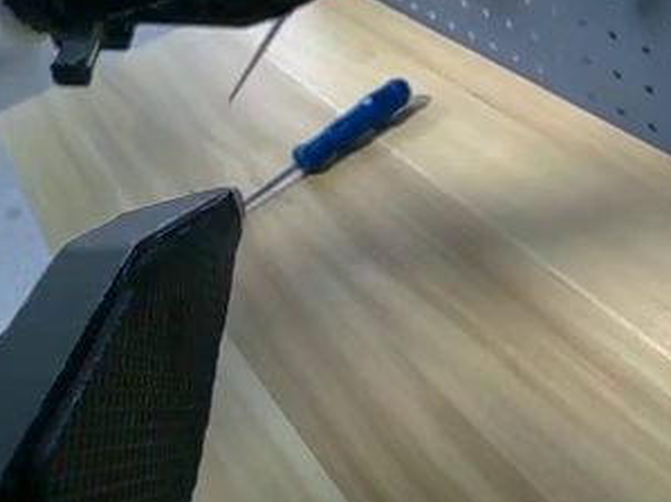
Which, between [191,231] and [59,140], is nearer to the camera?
[191,231]

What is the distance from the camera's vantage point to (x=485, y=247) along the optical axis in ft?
1.487

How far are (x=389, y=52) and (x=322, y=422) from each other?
12.22 inches

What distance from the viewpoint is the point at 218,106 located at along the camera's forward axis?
644mm

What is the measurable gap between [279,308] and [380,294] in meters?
0.055

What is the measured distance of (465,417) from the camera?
385mm

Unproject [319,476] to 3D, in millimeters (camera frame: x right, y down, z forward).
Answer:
(-5, 95, 390)

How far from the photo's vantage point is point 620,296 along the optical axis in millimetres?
400

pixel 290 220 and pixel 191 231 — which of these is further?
pixel 290 220

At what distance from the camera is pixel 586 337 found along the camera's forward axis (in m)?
0.392

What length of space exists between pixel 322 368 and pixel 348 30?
1.060 feet

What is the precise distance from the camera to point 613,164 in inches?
18.25

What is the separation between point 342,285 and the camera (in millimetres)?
469

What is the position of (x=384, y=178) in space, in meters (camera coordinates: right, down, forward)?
(0.030, -0.043, 0.523)

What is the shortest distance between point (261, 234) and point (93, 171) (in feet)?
0.549

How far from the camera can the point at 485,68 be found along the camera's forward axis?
1.881ft

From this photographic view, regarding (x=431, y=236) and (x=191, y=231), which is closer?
(x=191, y=231)

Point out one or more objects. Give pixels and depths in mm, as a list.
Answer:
- small blue-handled screwdriver (348, 124): 542 mm
